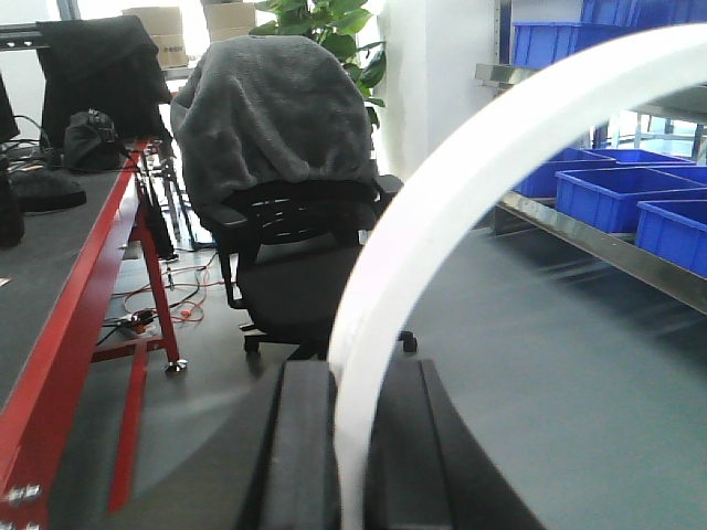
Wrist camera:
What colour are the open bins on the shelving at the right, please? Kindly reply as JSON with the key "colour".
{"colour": "blue"}

Straight-line distance, pixel [449, 207] to pixel [605, 445]? Report lengths in feet. Answer in JSON.
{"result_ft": 5.6}

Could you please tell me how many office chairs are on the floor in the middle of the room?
There is one office chair.

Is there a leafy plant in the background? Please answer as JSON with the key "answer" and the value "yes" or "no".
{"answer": "yes"}

